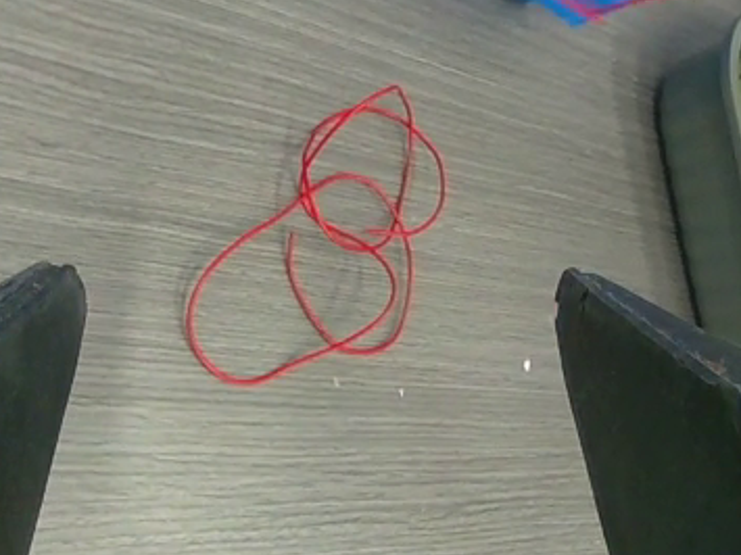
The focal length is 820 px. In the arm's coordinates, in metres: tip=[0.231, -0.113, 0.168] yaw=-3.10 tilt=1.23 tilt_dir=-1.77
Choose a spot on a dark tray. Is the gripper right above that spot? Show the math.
Dark tray: at (737, 288)
Going straight down, the gripper lands at: (56, 348)
Error right in the picture ≈ 0.359 m
Error up in the picture ≈ 0.046 m
Picture right, in the arm's axes = (cos(yaw), sin(yaw)) = (cos(-3.10), sin(-3.10)) = (-0.999, -0.042)
Picture up, in the arm's axes = (-sin(yaw), cos(yaw)) = (0.042, -0.999)
Move = error right × picture right + error up × picture up = 0.359 × (-0.999, -0.042) + 0.046 × (0.042, -0.999) = (-0.357, -0.061) m
Goal = tip + move = (0.231, -0.113) + (-0.357, -0.061) = (-0.126, -0.174) m
Distance to move = √((-0.357)² + (-0.061)²) = 0.362 m
Lined up (within 0.02 m)? 0.362 ≥ 0.02, so no
